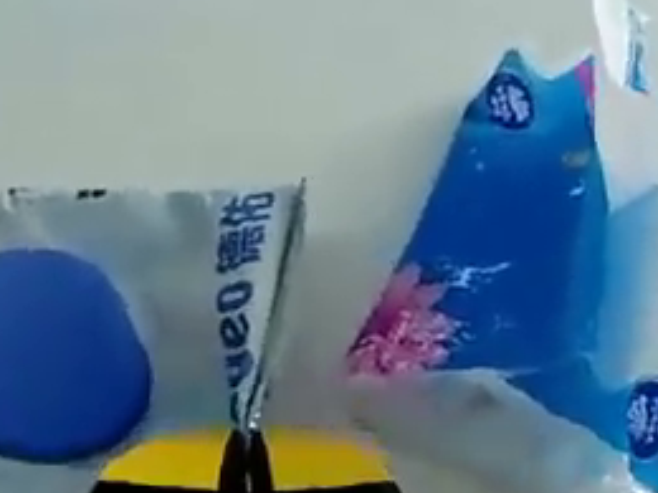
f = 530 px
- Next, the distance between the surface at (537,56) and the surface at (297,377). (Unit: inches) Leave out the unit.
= 6.9
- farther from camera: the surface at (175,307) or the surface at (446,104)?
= surface at (446,104)
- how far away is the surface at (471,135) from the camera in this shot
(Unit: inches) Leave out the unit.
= 6.9
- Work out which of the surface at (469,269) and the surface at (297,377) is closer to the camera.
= surface at (469,269)
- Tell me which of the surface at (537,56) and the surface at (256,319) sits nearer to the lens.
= surface at (256,319)
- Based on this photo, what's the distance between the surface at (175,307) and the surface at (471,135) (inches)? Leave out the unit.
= 4.5
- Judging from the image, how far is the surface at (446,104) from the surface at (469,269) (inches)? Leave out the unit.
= 3.9
